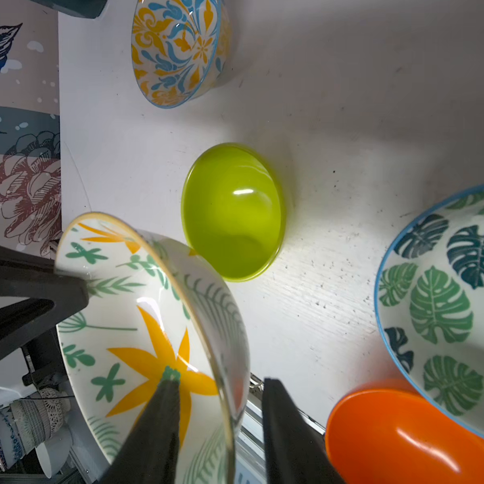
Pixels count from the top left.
For alignment with the yellow-blue floral bowl at (178, 51), is a rightward move of the end effector required? Reply YES or NO.
=> NO
How far in front of the tool tip does the yellow-blue floral bowl at (178, 51) sit along the approach axis, ignoring sideways offset? Roughly is fine.
=> approximately 29 centimeters
In the wrist-mounted camera's frame, is an up or a down shift needed to point at the yellow-blue floral bowl at (178, 51)?
=> up
